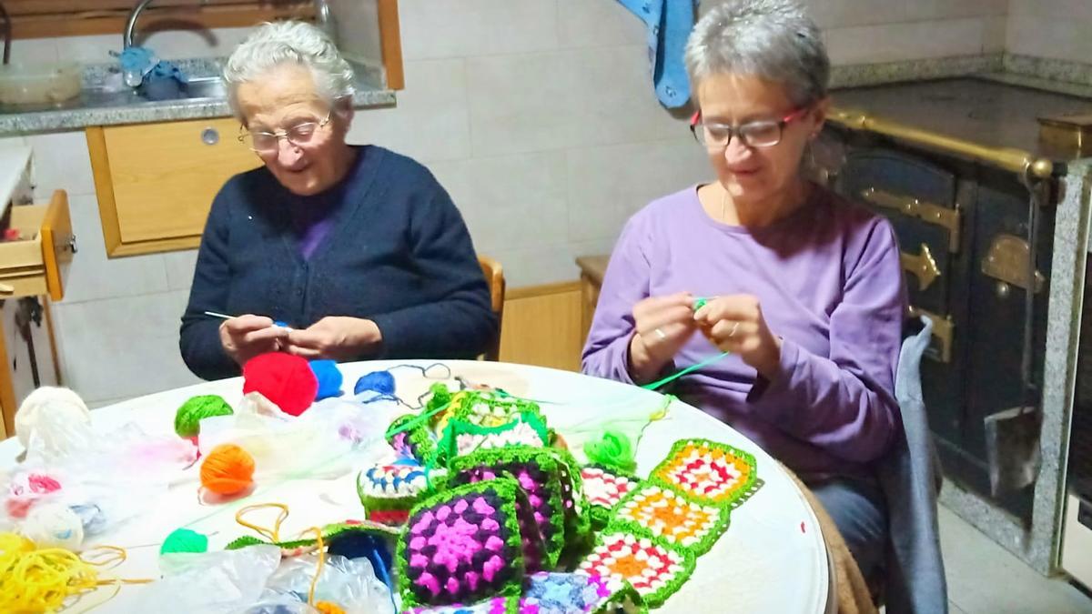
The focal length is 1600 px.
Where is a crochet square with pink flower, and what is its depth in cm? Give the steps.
Pixel: (463, 545)
Endpoints: (402, 597), (522, 496)
Apparent span = sqrt((522 - 402)**2 + (597 - 496)**2) = 157 px
Real span ~ 14.5 cm
Depth = focal length * real span / apparent span = 1600 * 14.5 / 157 = 147.8 cm
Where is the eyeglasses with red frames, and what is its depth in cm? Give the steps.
Pixel: (743, 131)
Endpoints: (693, 135), (806, 114)
Apparent span = sqrt((806 - 693)**2 + (135 - 114)**2) = 115 px
Real span ~ 14.0 cm
Depth = focal length * real span / apparent span = 1600 * 14.0 / 115 = 194.8 cm
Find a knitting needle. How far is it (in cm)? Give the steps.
Pixel: (233, 317)
Endpoints: (206, 313), (290, 327)
Apparent span = sqrt((290 - 206)**2 + (327 - 313)**2) = 85 px
Real span ~ 12.3 cm
Depth = focal length * real span / apparent span = 1600 * 12.3 / 85 = 231.5 cm
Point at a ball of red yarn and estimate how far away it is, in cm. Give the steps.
Pixel: (280, 380)
Endpoints: (244, 365), (313, 395)
Apparent span = sqrt((313 - 244)**2 + (395 - 365)**2) = 75 px
Real span ~ 8.9 cm
Depth = focal length * real span / apparent span = 1600 * 8.9 / 75 = 189.9 cm
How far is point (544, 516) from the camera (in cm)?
154.5
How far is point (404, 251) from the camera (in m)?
2.308
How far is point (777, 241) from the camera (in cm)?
202.4
